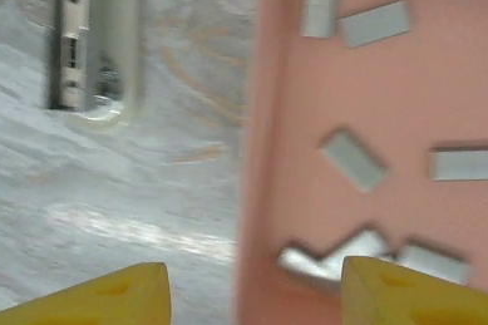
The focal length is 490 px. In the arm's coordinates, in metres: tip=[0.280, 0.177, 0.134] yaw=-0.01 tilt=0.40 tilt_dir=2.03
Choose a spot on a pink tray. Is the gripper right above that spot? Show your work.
Pink tray: at (261, 109)
Spot straight below the gripper: (305, 155)
Offset right in the picture ≈ -0.016 m
Offset up in the picture ≈ 0.021 m
Picture right, in the arm's axes = (cos(yaw), sin(yaw)) = (cos(-0.01), sin(-0.01)) = (1.000, -0.010)
Picture up, in the arm's axes = (-sin(yaw), cos(yaw)) = (0.010, 1.000)
Move = offset right × picture right + offset up × picture up = -0.016 × (1.000, -0.010) + 0.021 × (0.010, 1.000) = (-0.016, 0.021) m
Goal = tip + move = (0.280, 0.177) + (-0.016, 0.021) = (0.264, 0.198) m
Distance to move = √((-0.016)² + 0.021²) = 0.026 m
Lined up (within 0.02 m)? 0.026 ≥ 0.02, so no
